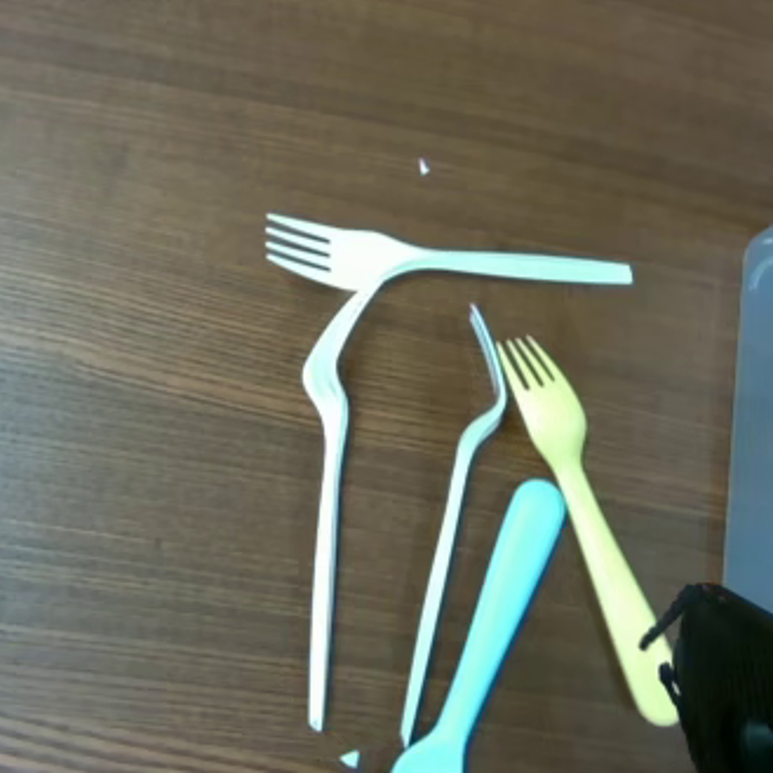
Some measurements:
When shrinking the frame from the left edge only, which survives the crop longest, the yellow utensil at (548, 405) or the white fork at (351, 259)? the yellow utensil
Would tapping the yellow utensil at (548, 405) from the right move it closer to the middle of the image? yes
